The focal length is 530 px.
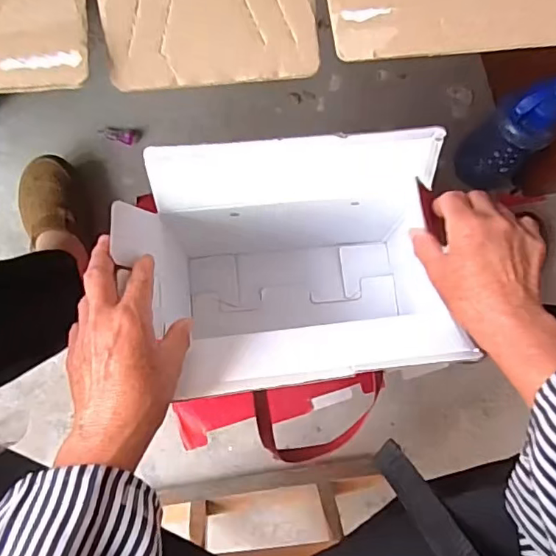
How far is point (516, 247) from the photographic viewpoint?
390 mm

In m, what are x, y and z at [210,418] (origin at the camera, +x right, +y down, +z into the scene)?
(-0.081, 0.169, 0.650)

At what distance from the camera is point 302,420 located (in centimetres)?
73.4

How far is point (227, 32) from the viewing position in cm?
33.9

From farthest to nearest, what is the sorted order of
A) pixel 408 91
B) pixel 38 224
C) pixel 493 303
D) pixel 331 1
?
pixel 408 91
pixel 38 224
pixel 493 303
pixel 331 1

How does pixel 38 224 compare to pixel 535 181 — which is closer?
pixel 38 224

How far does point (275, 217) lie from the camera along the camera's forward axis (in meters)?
0.668

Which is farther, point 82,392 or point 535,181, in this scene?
point 535,181

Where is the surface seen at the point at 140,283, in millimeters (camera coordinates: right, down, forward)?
(-106, 4, 415)

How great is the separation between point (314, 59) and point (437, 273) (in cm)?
18.4

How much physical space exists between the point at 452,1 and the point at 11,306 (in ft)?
1.788

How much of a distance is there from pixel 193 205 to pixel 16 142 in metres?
0.478

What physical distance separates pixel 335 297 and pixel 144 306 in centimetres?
31.5

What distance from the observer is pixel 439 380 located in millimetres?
740

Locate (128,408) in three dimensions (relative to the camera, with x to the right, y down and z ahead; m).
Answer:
(-0.097, 0.085, 0.353)

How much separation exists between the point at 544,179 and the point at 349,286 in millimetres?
340

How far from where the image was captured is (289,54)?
34.5 cm

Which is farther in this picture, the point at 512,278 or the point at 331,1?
the point at 512,278

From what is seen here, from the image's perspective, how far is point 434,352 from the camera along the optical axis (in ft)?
1.410

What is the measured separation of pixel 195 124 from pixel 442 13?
21.74 inches

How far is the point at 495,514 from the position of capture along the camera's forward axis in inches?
14.01

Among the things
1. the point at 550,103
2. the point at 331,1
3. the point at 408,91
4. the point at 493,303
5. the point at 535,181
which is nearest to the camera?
the point at 331,1

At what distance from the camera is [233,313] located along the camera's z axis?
65.6cm
